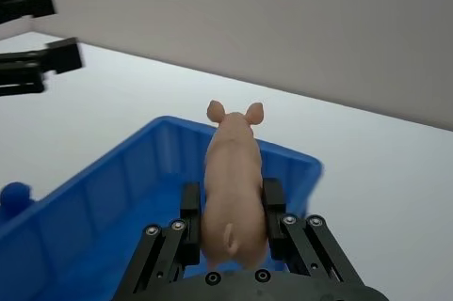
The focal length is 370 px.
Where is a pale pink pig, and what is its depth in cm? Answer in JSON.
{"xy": [234, 165], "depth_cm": 16.3}
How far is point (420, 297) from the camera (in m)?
0.285
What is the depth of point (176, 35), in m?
0.695
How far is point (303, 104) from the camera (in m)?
0.558
